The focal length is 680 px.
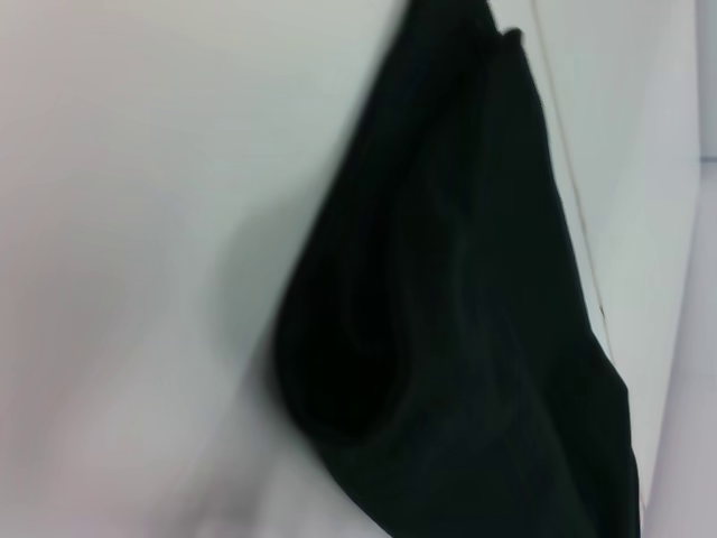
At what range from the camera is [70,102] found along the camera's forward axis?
5.01 inches

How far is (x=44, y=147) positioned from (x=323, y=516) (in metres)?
0.140

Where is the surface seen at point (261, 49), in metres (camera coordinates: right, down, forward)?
(-0.023, -0.056, 0.173)

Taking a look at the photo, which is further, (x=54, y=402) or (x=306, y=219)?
(x=306, y=219)

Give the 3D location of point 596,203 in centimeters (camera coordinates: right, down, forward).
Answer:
(17.9, -5.1, 50.0)

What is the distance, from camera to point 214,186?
16.1 cm

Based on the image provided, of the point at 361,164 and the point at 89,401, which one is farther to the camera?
the point at 361,164

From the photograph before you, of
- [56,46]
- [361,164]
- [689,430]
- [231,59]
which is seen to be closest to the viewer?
[56,46]

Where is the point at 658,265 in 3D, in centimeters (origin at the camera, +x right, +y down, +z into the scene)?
(35.1, -0.9, 78.8)

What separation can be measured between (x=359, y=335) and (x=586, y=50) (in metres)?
0.327

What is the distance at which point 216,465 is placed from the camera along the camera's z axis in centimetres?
16.8

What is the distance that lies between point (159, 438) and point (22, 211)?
0.059 metres

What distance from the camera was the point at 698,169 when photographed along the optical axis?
1.108 metres

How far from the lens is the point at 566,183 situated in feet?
1.401

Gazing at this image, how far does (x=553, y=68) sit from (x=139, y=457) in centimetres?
32.6

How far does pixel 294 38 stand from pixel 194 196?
57 millimetres

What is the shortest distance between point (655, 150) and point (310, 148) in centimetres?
62.0

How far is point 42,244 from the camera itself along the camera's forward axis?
0.408 ft

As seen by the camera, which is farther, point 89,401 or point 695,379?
point 695,379

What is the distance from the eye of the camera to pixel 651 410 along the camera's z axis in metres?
0.839

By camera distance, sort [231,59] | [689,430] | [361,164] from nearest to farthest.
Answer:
[231,59], [361,164], [689,430]

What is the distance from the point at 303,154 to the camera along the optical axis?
19.0cm

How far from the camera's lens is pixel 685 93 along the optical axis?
897mm
